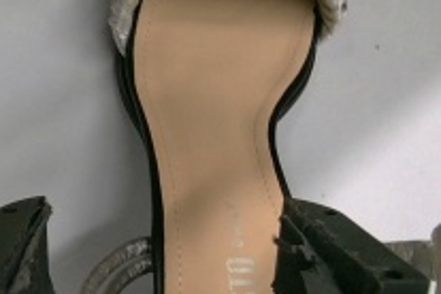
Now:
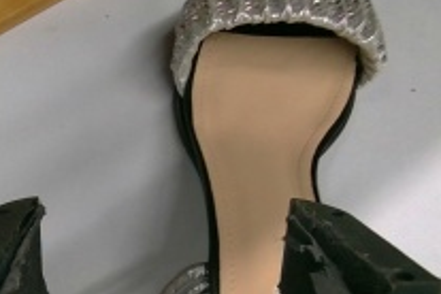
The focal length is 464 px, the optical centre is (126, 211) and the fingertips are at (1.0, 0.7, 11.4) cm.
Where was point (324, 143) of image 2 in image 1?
[282, 105]
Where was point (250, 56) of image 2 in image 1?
[198, 9]
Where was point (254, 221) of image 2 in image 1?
[204, 188]
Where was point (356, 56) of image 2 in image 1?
[315, 7]
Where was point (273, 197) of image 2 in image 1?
[226, 162]
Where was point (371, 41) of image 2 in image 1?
out of view
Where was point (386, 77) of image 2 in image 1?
[348, 31]
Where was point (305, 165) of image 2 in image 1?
[262, 129]
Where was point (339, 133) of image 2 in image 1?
[299, 93]
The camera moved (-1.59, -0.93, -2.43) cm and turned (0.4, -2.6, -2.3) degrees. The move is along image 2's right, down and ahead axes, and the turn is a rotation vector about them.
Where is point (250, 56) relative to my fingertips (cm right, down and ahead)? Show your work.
Same point in image 1: (198, 9)
Lens distortion: small
Corrected for the turn = (198, 9) rotated by (-0.4, 2.6, 2.3) degrees = (228, 15)
Disparity in y = 15 - 56 = -41 px
Pixels from centre = 15 - 211 = -196 px
Depth = (focal length · move down - pixels from centre · move ahead) / disparity = (464 · (-0.93) - (-196) · (-2.43)) / (-41) = (-431.52 - 476.28) / (-41) = -907.8 / (-41) = 22.1 cm
Right of the camera = (x - centre x) · depth / focal length = (250 - 126) · 22.1 / 464 = 5.9 cm
Down from the camera = (y - centre y) · depth / focal length = (56 - 211) · 22.1 / 464 = -7.4 cm
Offset = (right, down, depth) - fingertips = (5.9, -7.4, 22.1) - (1.0, 0.7, 11.4) = (4.9, -8.1, 10.7) cm
Between the fingers? no
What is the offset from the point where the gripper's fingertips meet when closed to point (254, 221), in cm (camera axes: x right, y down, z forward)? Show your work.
Same point in image 1: (204, 188)
Lens distortion: small
Corrected for the turn = (204, 188) rotated by (-0.4, 2.6, 2.3) degrees = (227, 195)
Disparity in x = 227 - 254 = -27 px
Pixels from centre = 227 - 126 = 101 px
Depth = (focal length · move right - pixels from centre · move ahead) / disparity = (464 · (-1.59) - 101 · (-2.43)) / (-27) = (-737.76 - (-245.43)) / (-27) = -492.33 / (-27) = 18.2 cm
Right of the camera = (x - centre x) · depth / focal length = (254 - 126) · 18.2 / 464 = 5.0 cm
Down from the camera = (y - centre y) · depth / focal length = (221 - 211) · 18.2 / 464 = 0.4 cm
Offset = (right, down, depth) - fingertips = (5.0, 0.4, 18.2) - (1.0, 0.7, 11.4) = (4.0, -0.3, 6.8) cm
Between the fingers? no
